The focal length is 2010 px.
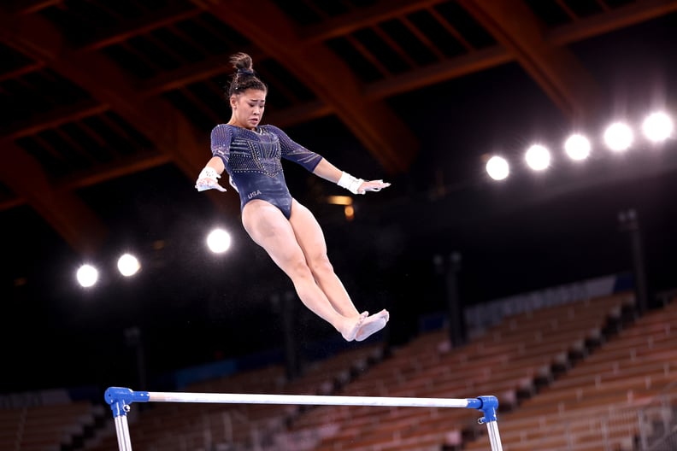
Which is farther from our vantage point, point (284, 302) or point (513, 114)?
point (513, 114)

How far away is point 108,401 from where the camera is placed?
32.1 ft

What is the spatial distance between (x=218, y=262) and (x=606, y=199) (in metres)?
24.9

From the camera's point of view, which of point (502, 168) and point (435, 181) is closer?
point (502, 168)

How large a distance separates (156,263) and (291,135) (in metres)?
14.6

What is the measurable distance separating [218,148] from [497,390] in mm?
20715

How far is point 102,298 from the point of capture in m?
28.7

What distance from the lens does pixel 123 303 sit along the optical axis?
29.7 metres

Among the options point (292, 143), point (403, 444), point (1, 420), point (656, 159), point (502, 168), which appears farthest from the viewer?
point (1, 420)

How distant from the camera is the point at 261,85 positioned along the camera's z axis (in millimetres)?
11422

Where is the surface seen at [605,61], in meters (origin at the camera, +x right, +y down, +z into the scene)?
(4.61, -2.84, 34.75)

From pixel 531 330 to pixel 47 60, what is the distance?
10.1 meters

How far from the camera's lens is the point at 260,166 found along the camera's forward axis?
448 inches

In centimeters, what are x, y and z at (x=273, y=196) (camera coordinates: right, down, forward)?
(-37, -17, 1134)

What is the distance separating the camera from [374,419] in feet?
102

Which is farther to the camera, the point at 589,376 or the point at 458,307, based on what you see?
the point at 458,307

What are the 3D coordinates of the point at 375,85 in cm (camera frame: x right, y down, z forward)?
(67, -251, 3616)

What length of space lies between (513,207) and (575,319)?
2708mm

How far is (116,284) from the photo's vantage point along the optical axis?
27.1 meters

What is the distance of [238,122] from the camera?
11484 mm

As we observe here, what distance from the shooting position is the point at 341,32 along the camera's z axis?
111 ft

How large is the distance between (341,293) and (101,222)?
3046cm

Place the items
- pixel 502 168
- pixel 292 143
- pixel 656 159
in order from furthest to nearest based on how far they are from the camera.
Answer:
1. pixel 656 159
2. pixel 502 168
3. pixel 292 143
